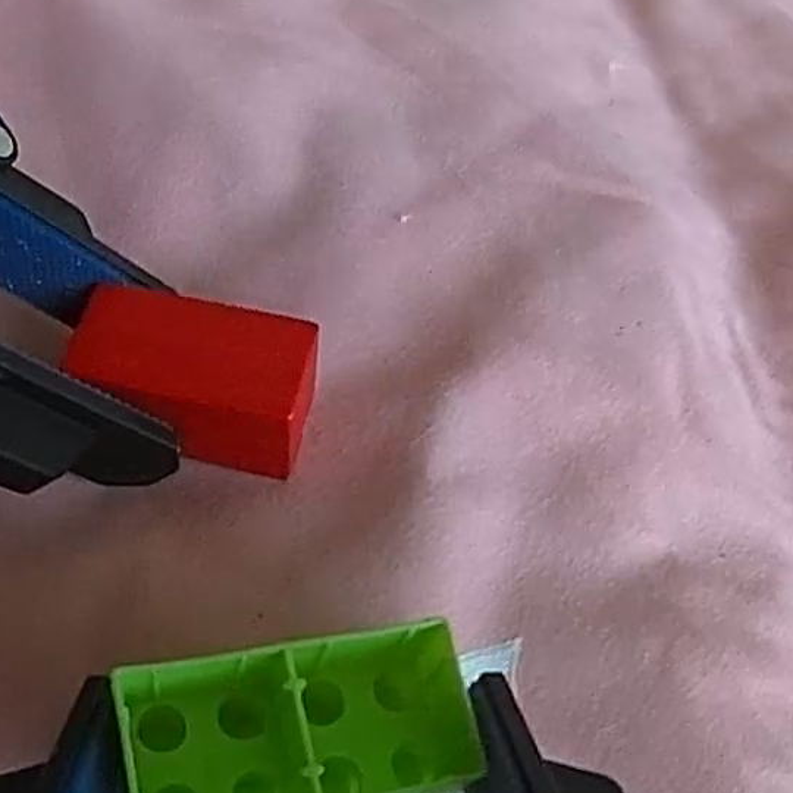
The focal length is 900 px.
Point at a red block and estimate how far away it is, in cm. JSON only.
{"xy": [225, 373], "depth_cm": 14.1}
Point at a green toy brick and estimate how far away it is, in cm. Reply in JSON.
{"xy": [347, 724], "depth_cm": 10.8}
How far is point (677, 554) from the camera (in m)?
0.149
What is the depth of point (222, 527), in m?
0.143
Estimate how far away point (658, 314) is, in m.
0.174
